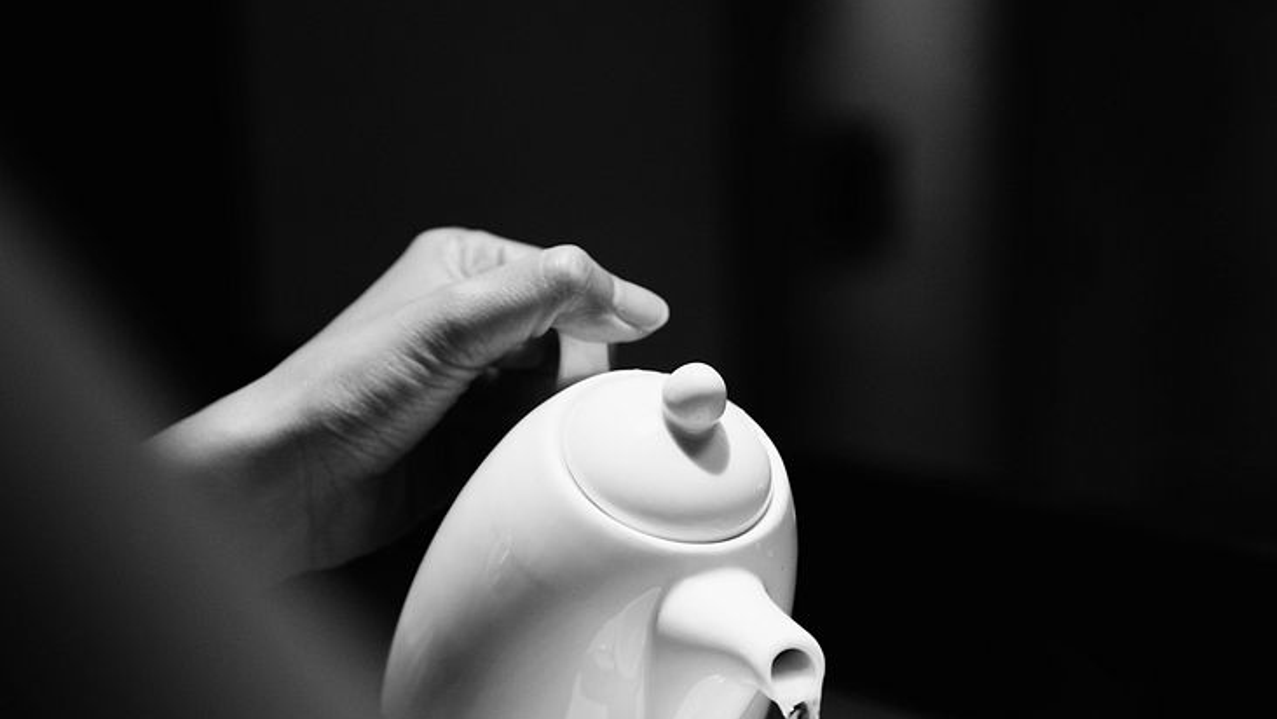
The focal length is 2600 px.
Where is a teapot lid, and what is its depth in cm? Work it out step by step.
Location: (669, 452)
Edge pixels: (571, 407), (768, 501)
Span in pixels = √((768 - 571)² + (501 - 407)²) = 218 px
Real span ≈ 4.9 cm
Depth = focal length × real span / span in pixels = 2600 × 4.9 / 218 = 58.4 cm
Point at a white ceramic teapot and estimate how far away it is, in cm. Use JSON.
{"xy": [602, 604], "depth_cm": 57.9}
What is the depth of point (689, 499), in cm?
58.0
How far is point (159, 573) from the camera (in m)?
0.437
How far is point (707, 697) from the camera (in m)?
0.592
